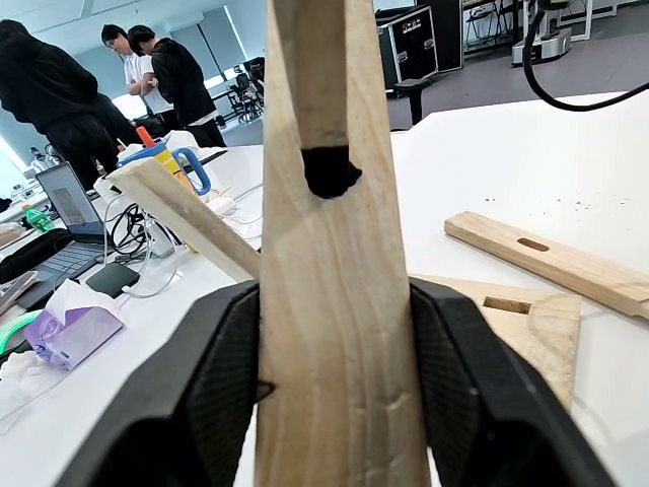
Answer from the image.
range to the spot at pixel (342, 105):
6.7 cm
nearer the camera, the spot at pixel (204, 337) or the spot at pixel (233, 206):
The spot at pixel (204, 337)
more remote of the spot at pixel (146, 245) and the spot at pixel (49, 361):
The spot at pixel (146, 245)
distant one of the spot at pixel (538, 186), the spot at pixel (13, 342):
The spot at pixel (13, 342)
